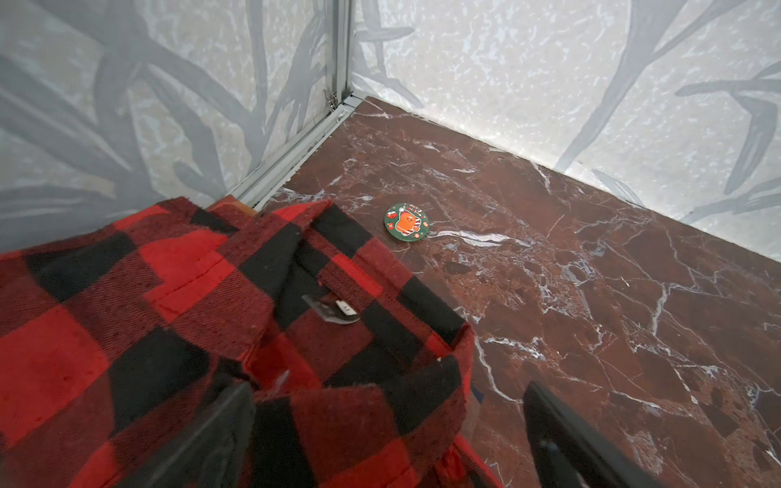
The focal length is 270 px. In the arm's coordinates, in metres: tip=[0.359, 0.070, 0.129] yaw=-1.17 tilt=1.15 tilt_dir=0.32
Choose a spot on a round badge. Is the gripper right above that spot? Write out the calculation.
Round badge: at (405, 217)
Where the gripper would land: (378, 412)
Error right in the image: about 0.040 m
Error up in the image: about 0.187 m
Image right, in the arm's axes = (cos(yaw), sin(yaw)) = (cos(-1.17), sin(-1.17)) = (0.390, -0.921)
Image up, in the arm's axes = (-sin(yaw), cos(yaw)) = (0.921, 0.390)
Move = error right * image right + error up * image up = 0.040 * (0.390, -0.921) + 0.187 * (0.921, 0.390) = (0.188, 0.036) m
Target = tip + move = (0.359, 0.070) + (0.188, 0.036) = (0.547, 0.106) m
Distance to move = sqrt(0.188^2 + 0.036^2) = 0.191 m
Lined up (within 0.02 m)? 0.191 >= 0.02, so no
